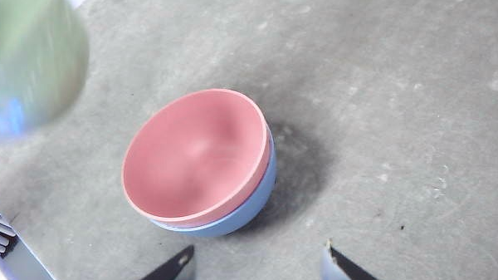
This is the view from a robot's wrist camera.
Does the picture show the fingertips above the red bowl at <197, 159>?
no
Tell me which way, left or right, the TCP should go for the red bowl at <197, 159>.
left
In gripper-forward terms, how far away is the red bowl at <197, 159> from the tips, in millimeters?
288
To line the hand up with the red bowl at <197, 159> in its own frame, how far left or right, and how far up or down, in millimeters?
70 to the left, 56 down
